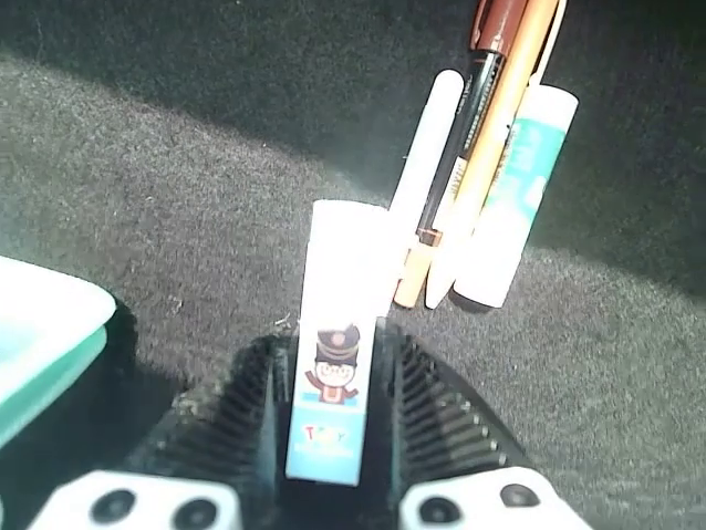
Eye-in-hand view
[request] How far are point (536, 265) and point (677, 52) from each other (mm)?
[reply] 103
[request] From the camera's point of view, how much farther is point (341, 128) than point (335, 440) (mm)?
[reply] 77
[request] Estimate how far point (341, 128) lies from point (380, 20) in the physical scene. In mm, please.
[reply] 44
